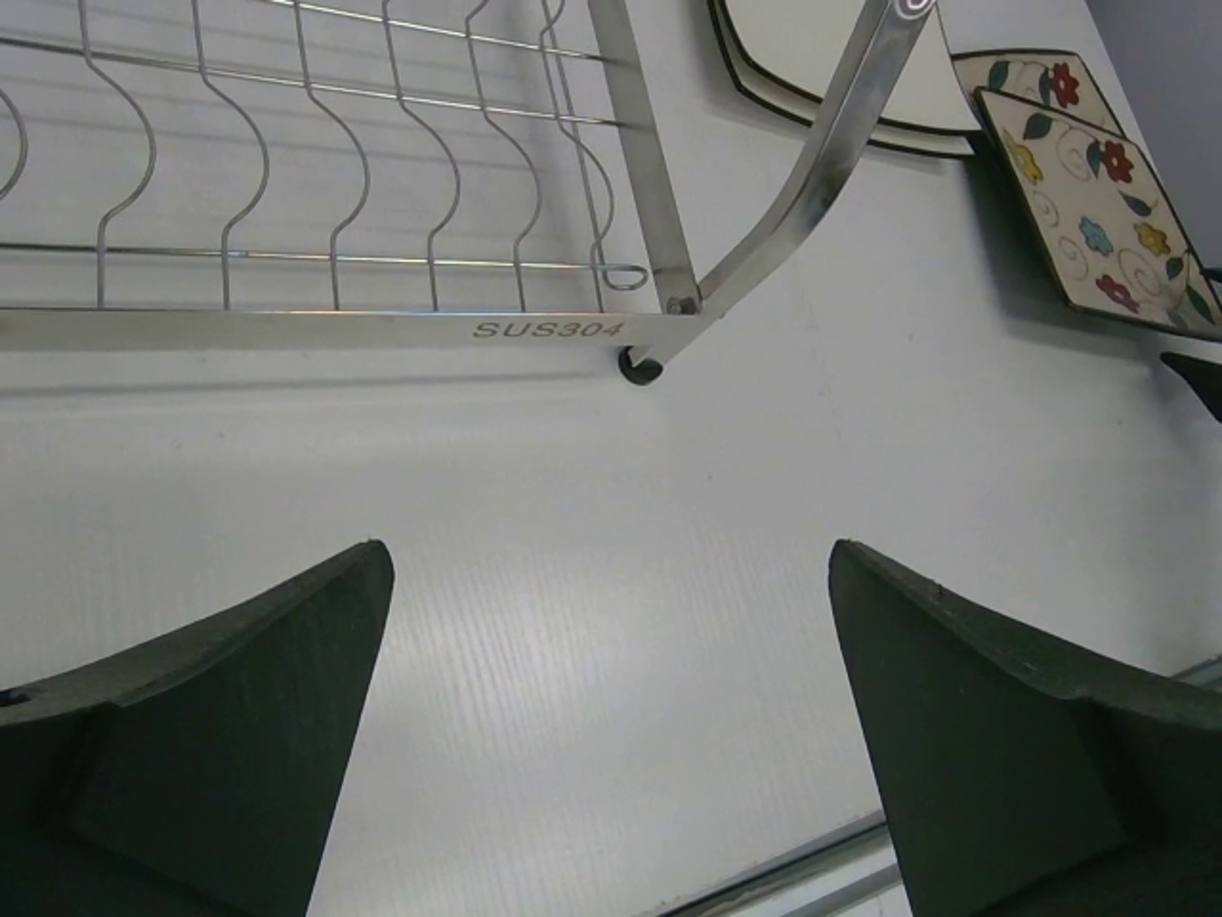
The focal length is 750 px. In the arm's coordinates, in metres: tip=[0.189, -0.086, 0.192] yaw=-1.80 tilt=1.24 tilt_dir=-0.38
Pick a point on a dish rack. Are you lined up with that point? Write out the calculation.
Dish rack: at (235, 172)
Going straight down, the gripper lands at: (429, 642)
Error right in the image ≈ -0.103 m
Error up in the image ≈ 0.198 m
Image right, in the arm's axes = (cos(yaw), sin(yaw)) = (cos(-1.80), sin(-1.80)) = (-0.227, -0.974)
Image up, in the arm's axes = (-sin(yaw), cos(yaw)) = (0.974, -0.227)
Move = error right × image right + error up × image up = -0.103 × (-0.227, -0.974) + 0.198 × (0.974, -0.227) = (0.216, 0.055) m
Goal = tip + move = (0.189, -0.086) + (0.216, 0.055) = (0.405, -0.031) m
Distance to move = √(0.216² + 0.055²) = 0.223 m
Lined up (within 0.02 m)? 0.223 ≥ 0.02, so no
